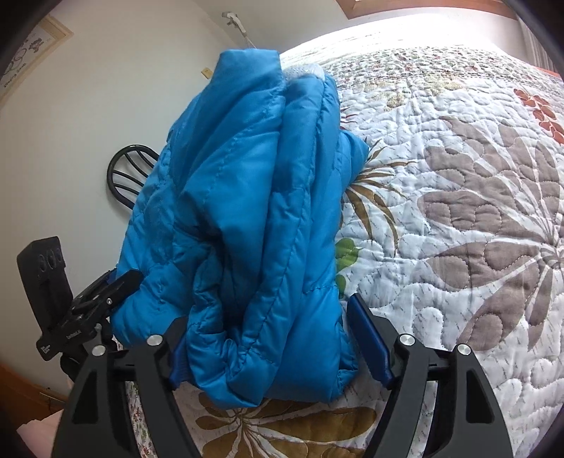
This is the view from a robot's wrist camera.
[request] Tell me the distance from the viewpoint to the spot at (344, 407). Answer in cm. Reply in plain English.
[reply] Looks like 8.5 cm.
[request] Tell me the distance from the viewpoint to the spot at (153, 204). Answer in cm. Reply in plain English.
[reply] Looks like 15.2 cm.
[request] Tell me the distance from the viewpoint to the spot at (106, 315). Answer in cm. Reply in plain English.
[reply] Looks like 13.1 cm.
[request] Tell me the distance from the viewpoint to the spot at (129, 149). Answer in cm. Reply in plain English.
[reply] Looks like 89.7 cm.
[request] Tell me the distance from the viewpoint to the spot at (160, 94). Answer in cm. Reply in plain English.
[reply] Looks like 99.6 cm.
